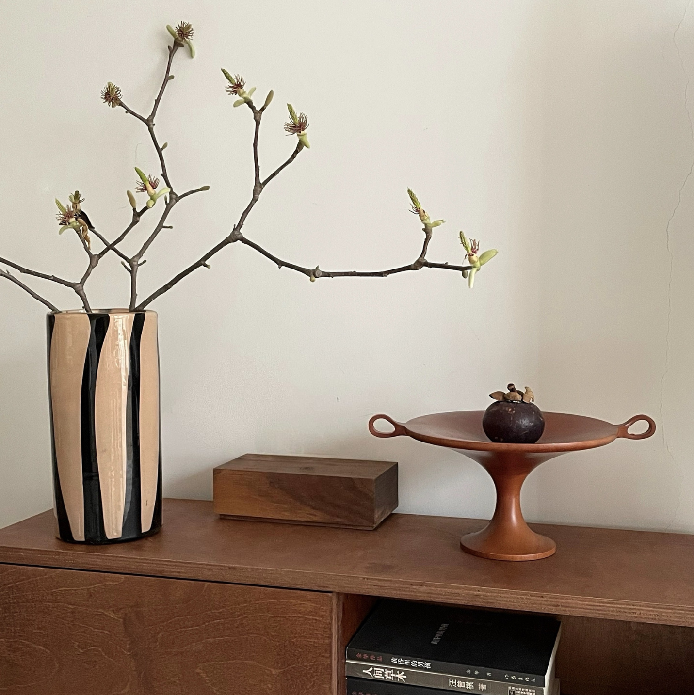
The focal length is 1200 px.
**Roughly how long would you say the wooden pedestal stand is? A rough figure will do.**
1 foot.

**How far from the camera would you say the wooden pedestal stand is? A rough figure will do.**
4 feet.

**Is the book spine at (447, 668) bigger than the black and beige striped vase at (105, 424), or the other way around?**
The black and beige striped vase.

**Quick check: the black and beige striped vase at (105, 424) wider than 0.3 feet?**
Yes.

